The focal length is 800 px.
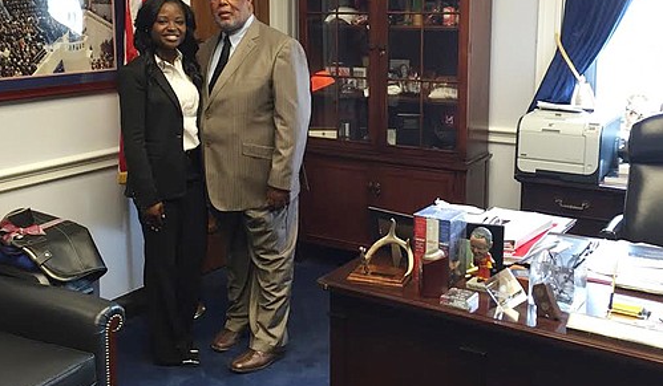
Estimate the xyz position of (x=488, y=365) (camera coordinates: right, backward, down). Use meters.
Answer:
(0.41, -2.15, 0.45)

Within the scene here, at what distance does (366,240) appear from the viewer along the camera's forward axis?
4.34 m

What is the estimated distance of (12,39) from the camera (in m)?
3.10

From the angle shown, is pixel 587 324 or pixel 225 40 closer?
pixel 587 324

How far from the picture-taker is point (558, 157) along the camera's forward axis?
3728 mm

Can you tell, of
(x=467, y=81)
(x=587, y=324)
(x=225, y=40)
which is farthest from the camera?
(x=467, y=81)

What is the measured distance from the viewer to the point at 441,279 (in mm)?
2219

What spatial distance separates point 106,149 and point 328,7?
1496 millimetres

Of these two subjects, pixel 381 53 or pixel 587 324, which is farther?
pixel 381 53

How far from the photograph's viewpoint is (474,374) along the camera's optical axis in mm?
2182

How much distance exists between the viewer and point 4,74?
3091 millimetres

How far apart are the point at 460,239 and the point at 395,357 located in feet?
1.27

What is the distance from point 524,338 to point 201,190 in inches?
64.3

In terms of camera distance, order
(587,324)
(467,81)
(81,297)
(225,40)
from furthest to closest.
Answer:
1. (467,81)
2. (225,40)
3. (81,297)
4. (587,324)

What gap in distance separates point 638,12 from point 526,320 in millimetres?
2506

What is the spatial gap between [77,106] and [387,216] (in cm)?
174

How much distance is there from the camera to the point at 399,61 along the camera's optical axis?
4194 millimetres

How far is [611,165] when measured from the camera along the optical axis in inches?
152

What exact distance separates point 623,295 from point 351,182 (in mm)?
2286

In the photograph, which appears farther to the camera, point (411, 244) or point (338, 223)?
point (338, 223)

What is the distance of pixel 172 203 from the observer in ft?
10.5

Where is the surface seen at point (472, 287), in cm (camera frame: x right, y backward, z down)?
(39, -226, 26)

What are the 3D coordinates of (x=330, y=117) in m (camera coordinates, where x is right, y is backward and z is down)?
(-0.01, -4.47, -0.42)
